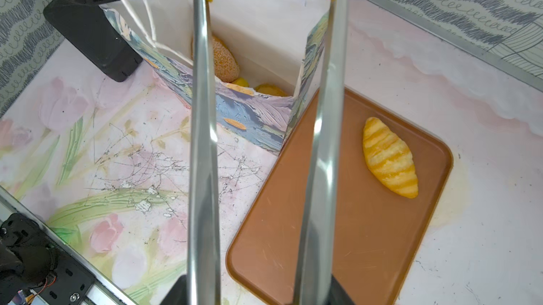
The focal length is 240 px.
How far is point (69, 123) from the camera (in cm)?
48.1
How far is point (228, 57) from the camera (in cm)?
41.4
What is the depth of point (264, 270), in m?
0.411
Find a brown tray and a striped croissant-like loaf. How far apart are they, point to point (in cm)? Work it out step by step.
Brown tray: pixel (381, 226), depth ≈ 41.8 cm
Striped croissant-like loaf: pixel (388, 155), depth ≈ 39.6 cm
Offset in the image plane ≈ 11.4 cm
Depth offset = 41.8 - 39.6 = 2.2 cm
Distance = √(offset in the image plane² + depth offset²) = √(11.4² + 2.2²) = 11.6 cm
